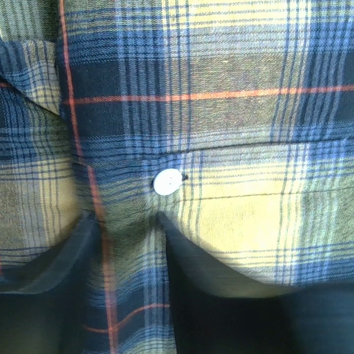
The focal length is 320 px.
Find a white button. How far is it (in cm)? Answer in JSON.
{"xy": [168, 181], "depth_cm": 14.4}
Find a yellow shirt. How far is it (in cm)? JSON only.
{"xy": [225, 110], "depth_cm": 13.8}
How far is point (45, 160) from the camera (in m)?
0.144
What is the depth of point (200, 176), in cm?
14.7
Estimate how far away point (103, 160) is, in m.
0.137
